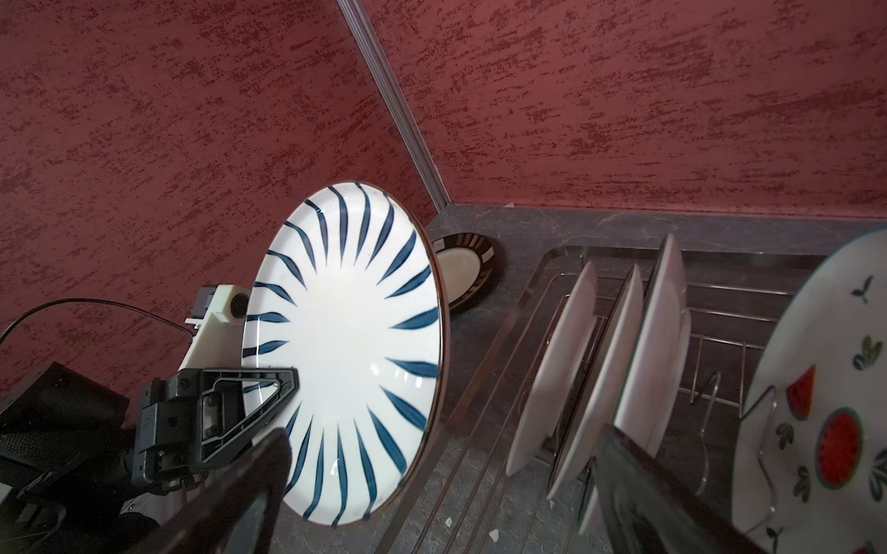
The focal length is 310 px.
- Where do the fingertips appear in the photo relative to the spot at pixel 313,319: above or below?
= below
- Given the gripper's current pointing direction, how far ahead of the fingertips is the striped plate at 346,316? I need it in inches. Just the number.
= 4.8
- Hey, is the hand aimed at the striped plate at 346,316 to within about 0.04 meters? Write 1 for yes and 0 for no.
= 0
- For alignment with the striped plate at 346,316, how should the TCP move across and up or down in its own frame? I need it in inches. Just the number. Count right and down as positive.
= [-2.4, 1.5]
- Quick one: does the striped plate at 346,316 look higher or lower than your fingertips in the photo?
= higher
